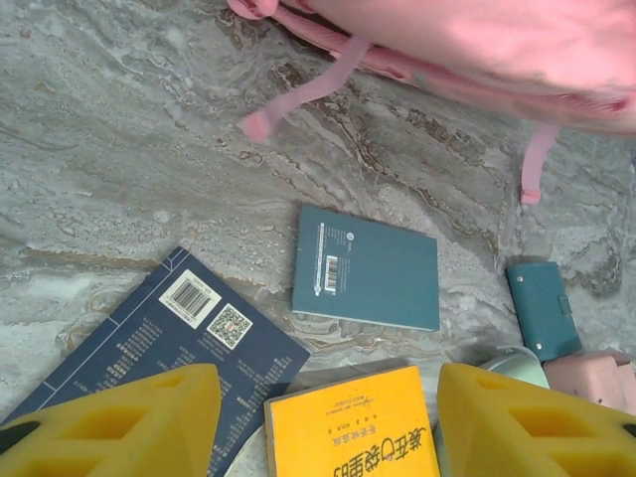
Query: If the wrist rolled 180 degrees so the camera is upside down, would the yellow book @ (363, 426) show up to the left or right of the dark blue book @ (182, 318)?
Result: Left
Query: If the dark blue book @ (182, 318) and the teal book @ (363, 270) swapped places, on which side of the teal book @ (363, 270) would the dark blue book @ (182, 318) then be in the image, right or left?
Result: Right
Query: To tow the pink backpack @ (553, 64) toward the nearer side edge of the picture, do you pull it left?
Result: No
